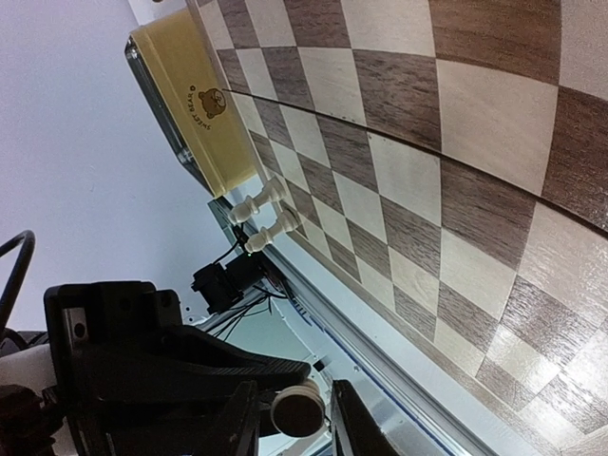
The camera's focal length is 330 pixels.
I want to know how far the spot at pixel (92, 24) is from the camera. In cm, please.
around 41.7 cm
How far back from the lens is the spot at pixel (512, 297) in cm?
around 8.8 cm
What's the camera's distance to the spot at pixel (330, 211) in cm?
around 18.0 cm
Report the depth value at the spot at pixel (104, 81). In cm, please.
around 47.9 cm
